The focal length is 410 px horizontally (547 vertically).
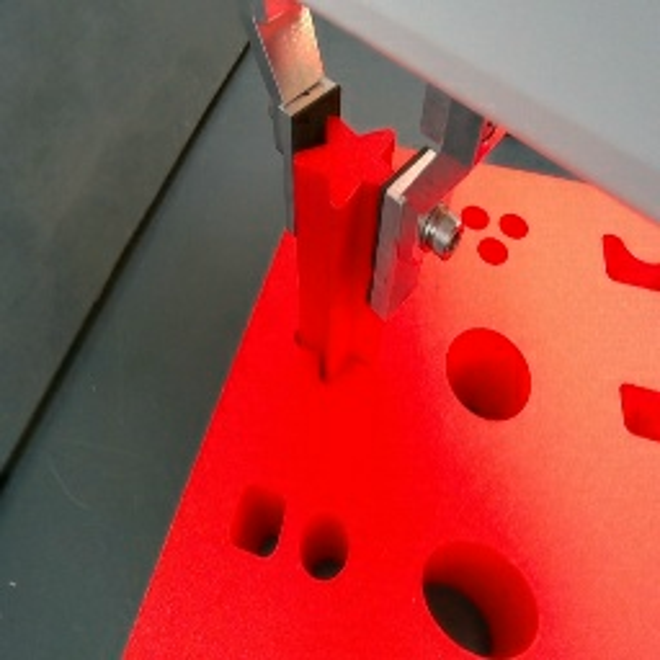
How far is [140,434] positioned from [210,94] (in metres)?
0.249

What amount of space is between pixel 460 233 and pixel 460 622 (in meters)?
0.131

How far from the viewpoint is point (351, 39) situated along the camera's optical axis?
420 millimetres

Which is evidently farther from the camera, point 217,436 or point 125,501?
point 125,501

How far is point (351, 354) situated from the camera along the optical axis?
17.2cm

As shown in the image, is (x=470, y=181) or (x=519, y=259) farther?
(x=470, y=181)

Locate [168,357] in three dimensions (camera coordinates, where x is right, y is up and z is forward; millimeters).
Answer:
(-92, -11, 242)

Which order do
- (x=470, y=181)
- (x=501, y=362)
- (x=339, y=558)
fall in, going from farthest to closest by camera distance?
(x=470, y=181)
(x=501, y=362)
(x=339, y=558)

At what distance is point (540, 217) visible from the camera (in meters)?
0.214

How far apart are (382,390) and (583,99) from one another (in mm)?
118

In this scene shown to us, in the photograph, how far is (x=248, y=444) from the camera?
160 mm

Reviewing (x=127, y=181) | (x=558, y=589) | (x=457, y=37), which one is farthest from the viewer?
(x=127, y=181)

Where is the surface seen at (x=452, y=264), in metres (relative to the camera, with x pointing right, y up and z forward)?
(0.065, 0.026, 0.201)

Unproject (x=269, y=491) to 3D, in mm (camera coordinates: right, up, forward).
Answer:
(-20, -45, 152)

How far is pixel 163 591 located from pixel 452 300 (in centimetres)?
14.9

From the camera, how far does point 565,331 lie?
0.591 ft

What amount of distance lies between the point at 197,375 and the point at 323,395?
9.8 cm

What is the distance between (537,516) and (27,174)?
298mm

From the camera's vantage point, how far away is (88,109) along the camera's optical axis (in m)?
0.276

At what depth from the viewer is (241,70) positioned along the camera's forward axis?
39.4cm

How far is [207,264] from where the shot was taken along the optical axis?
0.907 ft

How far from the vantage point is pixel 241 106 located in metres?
0.365
